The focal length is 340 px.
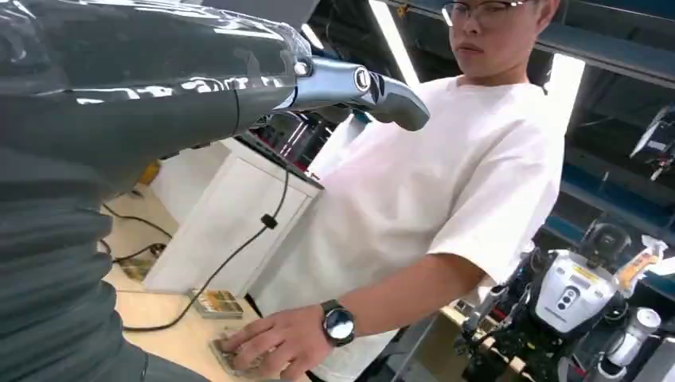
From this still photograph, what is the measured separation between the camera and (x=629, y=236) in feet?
5.40

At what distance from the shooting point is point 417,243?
60.7 cm

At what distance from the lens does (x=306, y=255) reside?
66.8 cm

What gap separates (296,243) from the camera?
0.69 m

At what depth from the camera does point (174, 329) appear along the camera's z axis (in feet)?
1.54

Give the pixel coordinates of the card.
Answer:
(226, 348)

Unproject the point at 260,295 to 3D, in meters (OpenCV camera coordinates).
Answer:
(-0.166, 0.208, 0.689)

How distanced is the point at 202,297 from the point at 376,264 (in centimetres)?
30.2

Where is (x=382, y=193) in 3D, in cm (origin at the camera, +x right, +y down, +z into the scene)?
(7.4, 0.2, 64.1)

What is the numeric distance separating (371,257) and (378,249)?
0.02 meters

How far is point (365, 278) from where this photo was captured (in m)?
0.62

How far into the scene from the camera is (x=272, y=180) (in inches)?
22.03

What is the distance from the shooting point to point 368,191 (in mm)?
654
